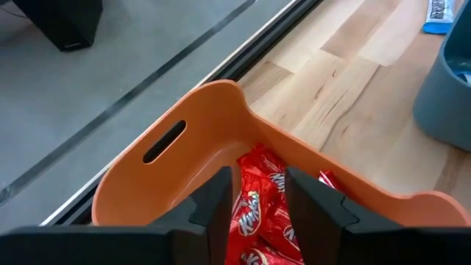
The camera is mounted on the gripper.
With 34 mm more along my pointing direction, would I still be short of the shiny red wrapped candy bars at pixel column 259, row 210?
yes

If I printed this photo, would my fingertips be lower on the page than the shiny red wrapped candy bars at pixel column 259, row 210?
no

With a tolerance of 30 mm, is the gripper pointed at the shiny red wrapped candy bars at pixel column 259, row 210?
no

